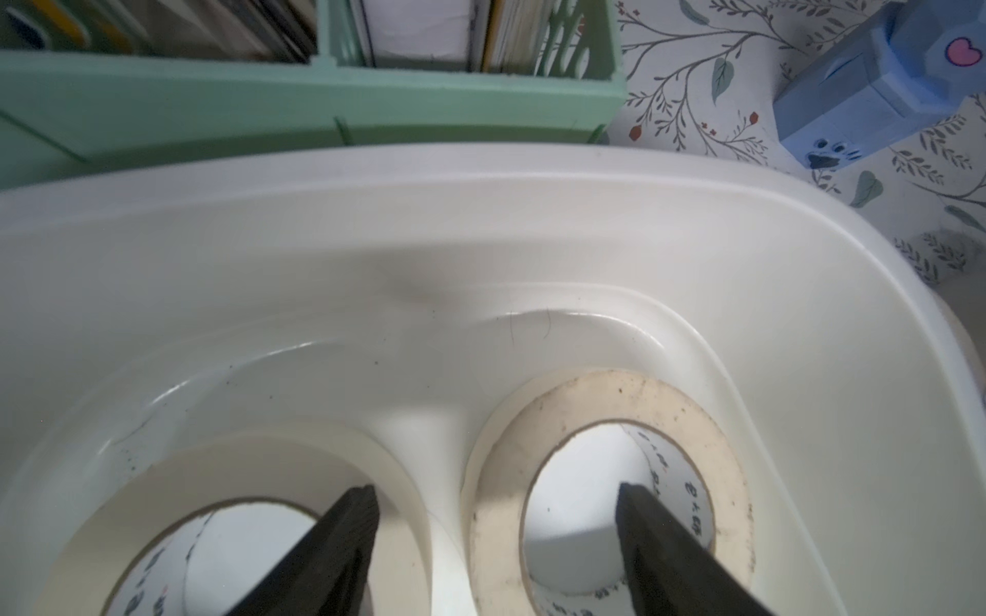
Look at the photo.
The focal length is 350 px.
> You're looking through the wrist camera. How would you move to aim straight at the blue toy located at (880, 90) in centimetres? A rough figure will do. Return JSON. Use signs: + is left and up.
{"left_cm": -19, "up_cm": 10}
> How much distance separates the camera from the blue toy located at (880, 90) in centimetres? A rough figure will do. Return JSON.
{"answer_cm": 17}
